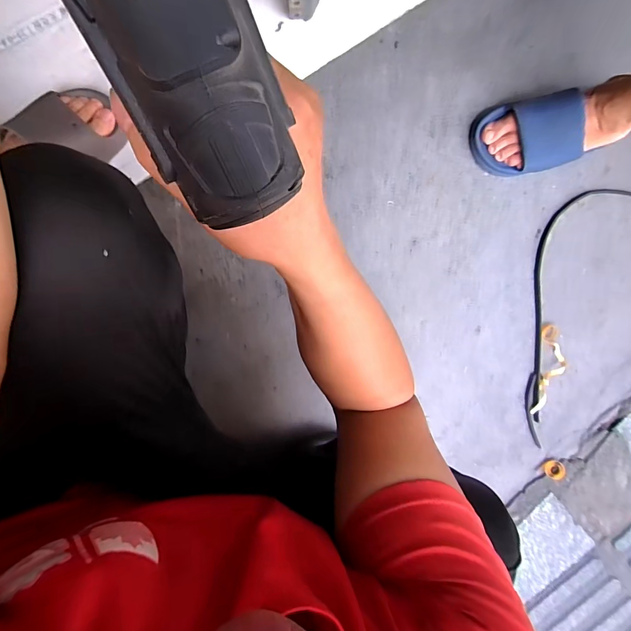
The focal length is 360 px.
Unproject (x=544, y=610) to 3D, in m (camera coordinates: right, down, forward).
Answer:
(0.574, 0.738, 0.893)

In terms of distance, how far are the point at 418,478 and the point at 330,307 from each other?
6.36 inches

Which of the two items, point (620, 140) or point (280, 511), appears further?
point (620, 140)

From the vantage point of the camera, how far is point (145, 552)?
21.6cm

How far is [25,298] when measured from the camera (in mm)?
231

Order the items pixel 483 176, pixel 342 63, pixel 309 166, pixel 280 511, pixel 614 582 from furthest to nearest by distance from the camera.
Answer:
pixel 614 582 > pixel 483 176 > pixel 342 63 > pixel 280 511 > pixel 309 166

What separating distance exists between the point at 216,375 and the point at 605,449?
3.108ft

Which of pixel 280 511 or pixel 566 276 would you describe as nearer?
pixel 280 511

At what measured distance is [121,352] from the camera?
0.932 ft

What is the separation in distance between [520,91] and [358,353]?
624 mm

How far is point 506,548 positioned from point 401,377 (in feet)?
0.667

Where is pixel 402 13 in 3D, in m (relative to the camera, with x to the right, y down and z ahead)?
(0.141, -0.490, 0.579)

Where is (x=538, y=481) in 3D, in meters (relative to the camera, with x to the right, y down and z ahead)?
(0.532, 0.396, 0.852)

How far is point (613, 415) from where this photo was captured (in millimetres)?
872

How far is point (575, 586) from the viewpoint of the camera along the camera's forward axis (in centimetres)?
90.2

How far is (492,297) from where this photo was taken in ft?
2.319

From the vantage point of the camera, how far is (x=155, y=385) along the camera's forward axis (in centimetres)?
30.8

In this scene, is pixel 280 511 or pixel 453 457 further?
pixel 453 457

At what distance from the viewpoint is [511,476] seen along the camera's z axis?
82.8 centimetres

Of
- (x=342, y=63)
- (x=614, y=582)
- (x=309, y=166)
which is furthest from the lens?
(x=614, y=582)

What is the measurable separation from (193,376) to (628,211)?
0.884 metres

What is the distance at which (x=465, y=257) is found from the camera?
0.679m

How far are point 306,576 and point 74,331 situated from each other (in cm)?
23.0
